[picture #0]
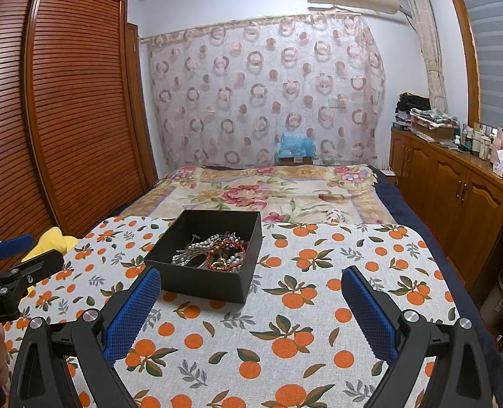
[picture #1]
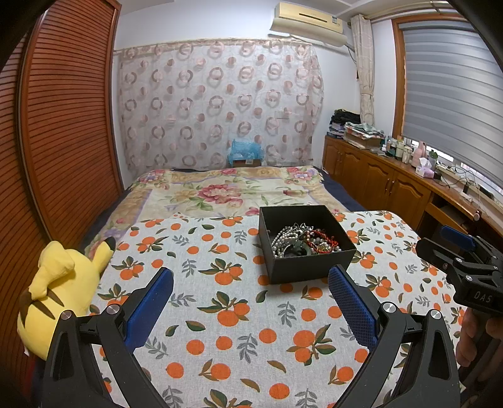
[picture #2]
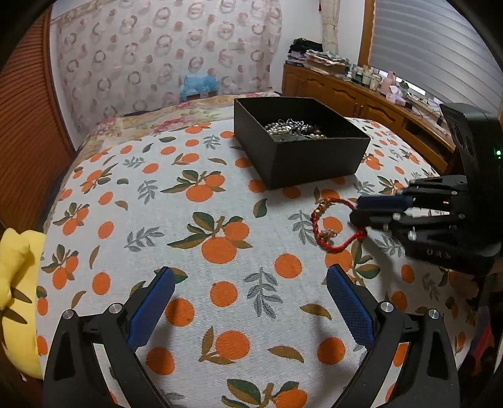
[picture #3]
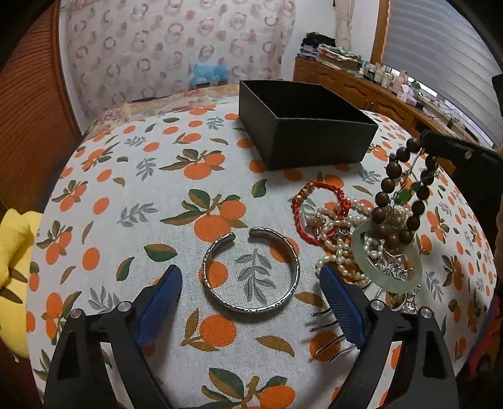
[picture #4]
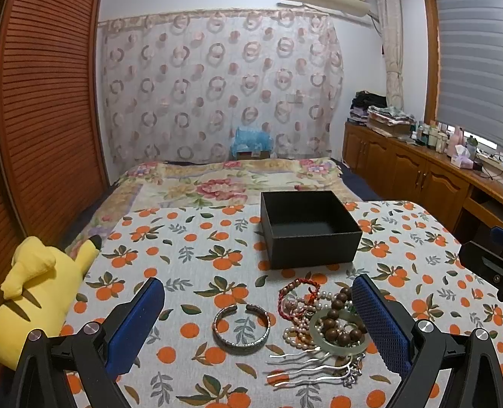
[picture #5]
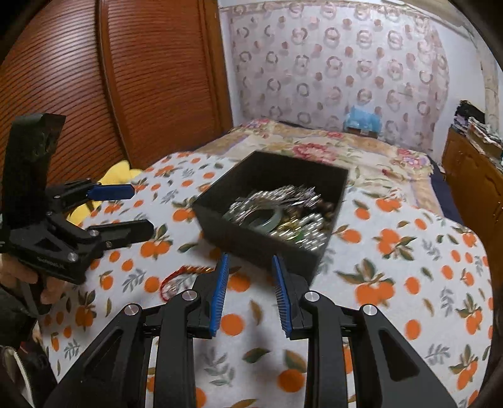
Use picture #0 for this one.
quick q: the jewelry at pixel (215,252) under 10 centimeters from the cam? no
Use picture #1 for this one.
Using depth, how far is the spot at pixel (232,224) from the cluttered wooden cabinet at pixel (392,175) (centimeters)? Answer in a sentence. It's about 147.0 centimeters.
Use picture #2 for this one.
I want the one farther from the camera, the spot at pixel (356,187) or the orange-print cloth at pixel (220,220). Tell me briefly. The spot at pixel (356,187), by depth.
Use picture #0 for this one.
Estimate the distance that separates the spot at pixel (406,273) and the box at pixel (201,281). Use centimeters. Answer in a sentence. It comes to 27.8 centimeters.
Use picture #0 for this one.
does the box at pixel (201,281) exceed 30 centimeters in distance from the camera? no
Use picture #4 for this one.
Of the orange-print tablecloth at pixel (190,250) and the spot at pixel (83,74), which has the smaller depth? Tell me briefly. Should be the orange-print tablecloth at pixel (190,250).
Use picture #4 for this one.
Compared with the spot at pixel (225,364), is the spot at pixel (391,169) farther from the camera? yes
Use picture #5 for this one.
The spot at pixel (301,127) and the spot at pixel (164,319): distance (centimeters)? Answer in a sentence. My estimate is 147.4 centimeters.
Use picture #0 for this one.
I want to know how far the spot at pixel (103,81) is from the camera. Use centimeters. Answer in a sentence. The spot at pixel (103,81) sits about 90.1 centimeters away.
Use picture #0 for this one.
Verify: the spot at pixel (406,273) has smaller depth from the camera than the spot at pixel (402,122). yes
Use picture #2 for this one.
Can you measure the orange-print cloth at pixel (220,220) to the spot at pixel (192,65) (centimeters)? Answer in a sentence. It's about 203.8 centimeters.
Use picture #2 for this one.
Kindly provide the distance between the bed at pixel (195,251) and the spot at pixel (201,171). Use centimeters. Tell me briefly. Straight line: 10.0 centimeters.
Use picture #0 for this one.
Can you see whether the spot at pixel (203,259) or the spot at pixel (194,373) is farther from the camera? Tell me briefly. Farther: the spot at pixel (203,259)
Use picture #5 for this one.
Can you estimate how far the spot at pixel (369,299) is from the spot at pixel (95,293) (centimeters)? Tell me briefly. Estimated: 30.9 centimeters.
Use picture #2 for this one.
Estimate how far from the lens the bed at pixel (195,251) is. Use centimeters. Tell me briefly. Around 14.7 centimeters.
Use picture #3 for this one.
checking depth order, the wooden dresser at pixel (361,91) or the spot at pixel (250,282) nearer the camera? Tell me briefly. Closer: the spot at pixel (250,282)
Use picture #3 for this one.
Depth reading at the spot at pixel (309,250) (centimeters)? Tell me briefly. Maybe 13.6 centimeters.
